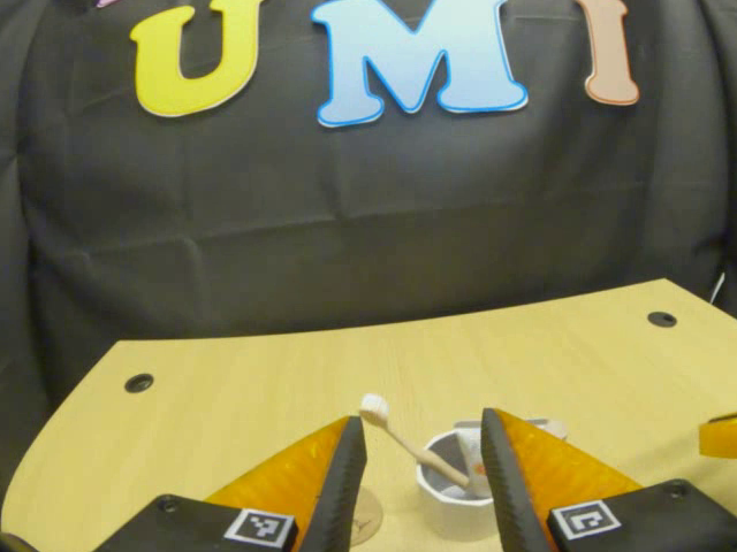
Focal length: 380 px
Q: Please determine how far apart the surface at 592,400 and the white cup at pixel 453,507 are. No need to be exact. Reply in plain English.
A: Somewhere around 29cm.
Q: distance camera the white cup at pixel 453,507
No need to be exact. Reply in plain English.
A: Its depth is about 21cm.
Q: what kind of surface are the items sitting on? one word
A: Table
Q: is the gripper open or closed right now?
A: The gripper is open, with a gap between its two fingers.
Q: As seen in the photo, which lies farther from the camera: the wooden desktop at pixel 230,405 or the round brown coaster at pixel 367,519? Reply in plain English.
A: The wooden desktop, it's more distant.
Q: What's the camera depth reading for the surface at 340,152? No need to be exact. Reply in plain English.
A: The surface at 340,152 sits about 63cm away.
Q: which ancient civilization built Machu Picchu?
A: The Inca built Machu Picchu in the 15th century.
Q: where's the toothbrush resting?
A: The toothbrush is leaning in the white cup.
